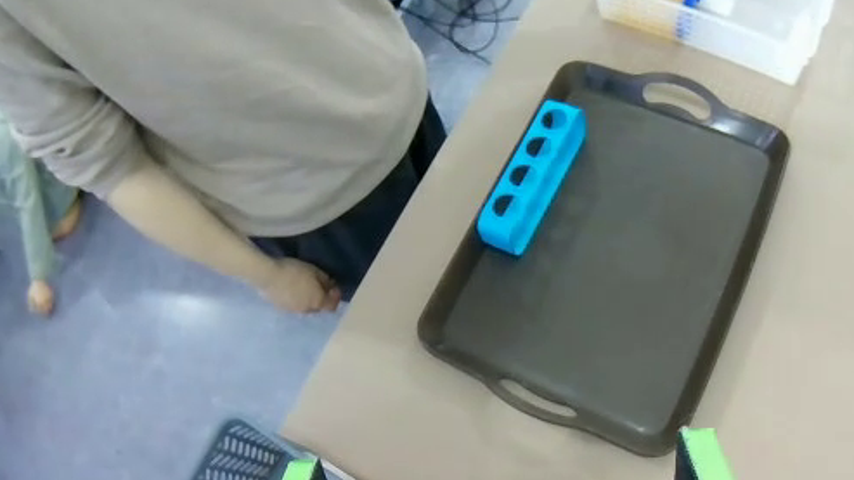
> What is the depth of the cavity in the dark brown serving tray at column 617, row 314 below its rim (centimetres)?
2.4
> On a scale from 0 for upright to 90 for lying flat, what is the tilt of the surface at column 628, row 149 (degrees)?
89
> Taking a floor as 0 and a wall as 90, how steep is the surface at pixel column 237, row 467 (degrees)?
88
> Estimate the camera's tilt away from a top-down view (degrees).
29
